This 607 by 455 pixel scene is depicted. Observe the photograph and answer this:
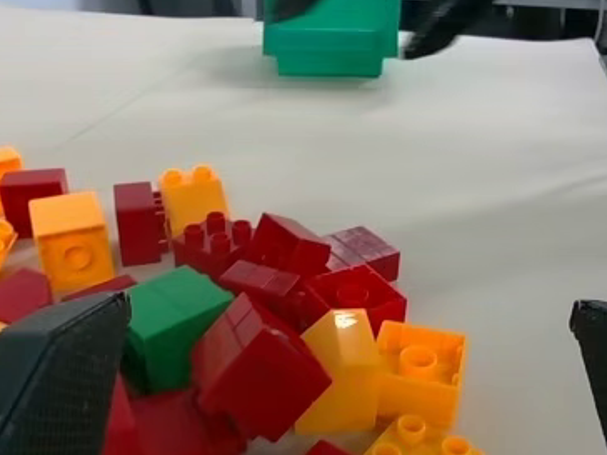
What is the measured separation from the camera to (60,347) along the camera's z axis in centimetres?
7.4

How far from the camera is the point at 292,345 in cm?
18.8

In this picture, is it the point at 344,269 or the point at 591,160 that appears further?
the point at 591,160

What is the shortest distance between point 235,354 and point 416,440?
0.065 m

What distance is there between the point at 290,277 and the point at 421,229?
0.133 m

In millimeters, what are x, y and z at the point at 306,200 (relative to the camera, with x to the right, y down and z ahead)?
(1, -15, 393)

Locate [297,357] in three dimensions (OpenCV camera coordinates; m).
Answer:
(-0.002, 0.038, 0.188)

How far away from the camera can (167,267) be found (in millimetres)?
310

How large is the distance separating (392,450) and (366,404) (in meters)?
0.020

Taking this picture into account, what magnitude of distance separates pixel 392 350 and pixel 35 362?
17.5 centimetres

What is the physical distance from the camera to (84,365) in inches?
3.18

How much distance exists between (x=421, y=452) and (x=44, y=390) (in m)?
0.158

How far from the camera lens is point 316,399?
0.211 meters

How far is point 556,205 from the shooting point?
392 millimetres

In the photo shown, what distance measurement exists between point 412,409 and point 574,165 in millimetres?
293

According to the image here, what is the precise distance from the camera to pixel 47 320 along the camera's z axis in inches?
3.15

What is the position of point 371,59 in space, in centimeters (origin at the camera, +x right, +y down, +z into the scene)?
(6.1, -15.2, 60.7)

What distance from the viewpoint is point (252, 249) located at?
0.946 feet

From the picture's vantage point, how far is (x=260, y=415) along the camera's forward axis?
193mm
